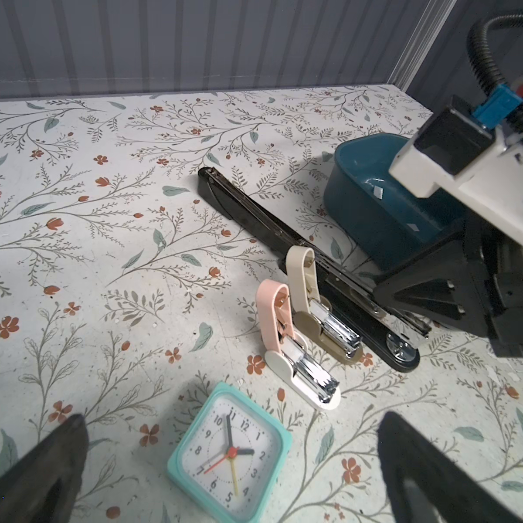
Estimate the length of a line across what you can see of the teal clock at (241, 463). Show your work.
Physical size: about 6.0 cm
Opposite edges: (187, 430), (274, 484)
Size in the image = sqrt((274 - 187)^2 + (484 - 430)^2) = 102 px
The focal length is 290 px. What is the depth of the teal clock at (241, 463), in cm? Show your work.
Distance = focal length * physical size / size in the image = 290 * 6.0 / 102 = 17.1 cm
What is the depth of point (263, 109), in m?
0.521
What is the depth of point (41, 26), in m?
0.399
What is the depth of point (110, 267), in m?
0.277
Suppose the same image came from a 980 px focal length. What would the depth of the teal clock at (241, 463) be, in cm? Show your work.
Distance = focal length * physical size / size in the image = 980 * 6.0 / 102 = 57.6 cm
